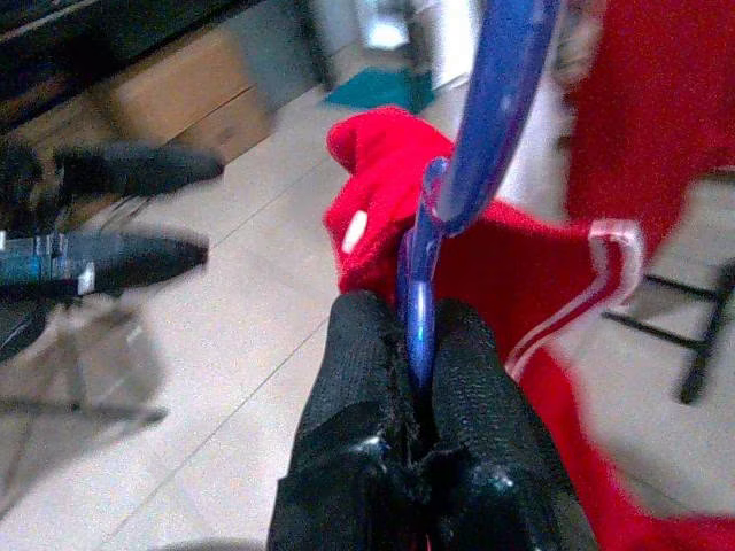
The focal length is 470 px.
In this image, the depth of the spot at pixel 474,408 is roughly 0.061m.
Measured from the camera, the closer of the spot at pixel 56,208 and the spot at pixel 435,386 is the spot at pixel 435,386.
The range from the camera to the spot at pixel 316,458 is 0.057m.
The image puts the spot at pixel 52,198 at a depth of 0.223m.
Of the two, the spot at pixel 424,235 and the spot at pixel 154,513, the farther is the spot at pixel 154,513.
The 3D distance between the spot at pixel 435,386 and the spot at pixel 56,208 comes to 0.230m.
